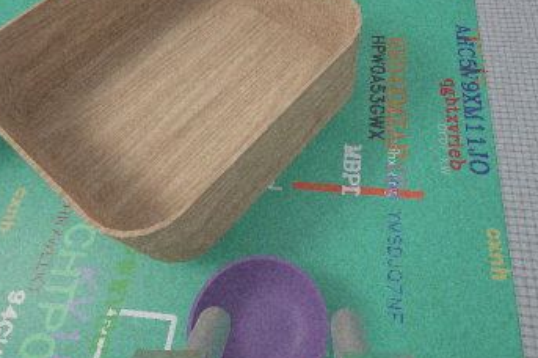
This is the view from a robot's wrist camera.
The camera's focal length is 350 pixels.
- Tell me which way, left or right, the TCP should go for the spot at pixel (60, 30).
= left
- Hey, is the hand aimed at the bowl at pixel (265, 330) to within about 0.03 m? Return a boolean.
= false
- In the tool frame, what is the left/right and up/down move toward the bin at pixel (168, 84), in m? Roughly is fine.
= left by 0.12 and up by 0.10
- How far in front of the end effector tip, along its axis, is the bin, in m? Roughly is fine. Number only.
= 0.22
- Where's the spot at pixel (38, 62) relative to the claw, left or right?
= left
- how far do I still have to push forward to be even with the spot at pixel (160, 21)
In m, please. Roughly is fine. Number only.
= 0.28
